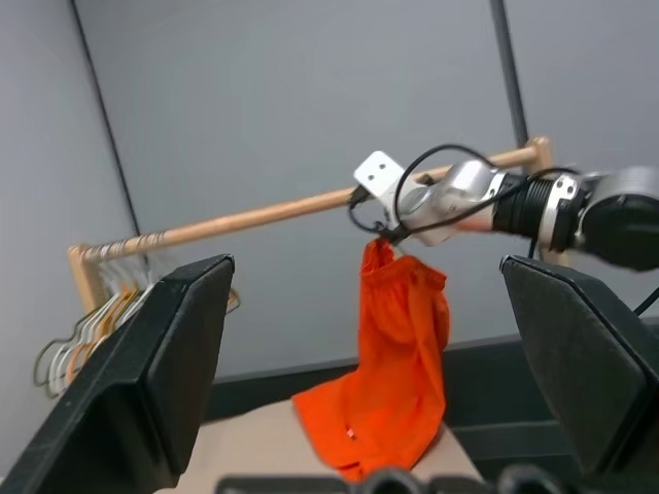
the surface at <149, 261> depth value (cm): 65.4
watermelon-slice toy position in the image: Not found
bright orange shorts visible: Yes
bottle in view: No
